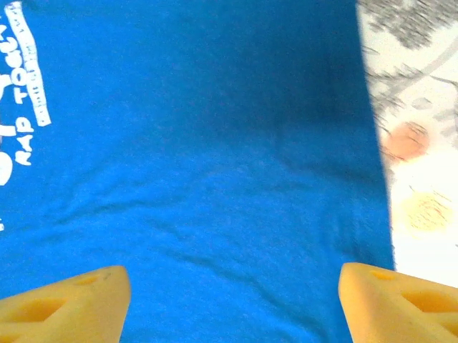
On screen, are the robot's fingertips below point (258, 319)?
no
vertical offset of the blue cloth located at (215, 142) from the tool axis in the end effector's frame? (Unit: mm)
up 14 mm
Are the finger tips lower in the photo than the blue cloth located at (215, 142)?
yes
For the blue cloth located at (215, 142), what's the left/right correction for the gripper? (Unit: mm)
left 10 mm
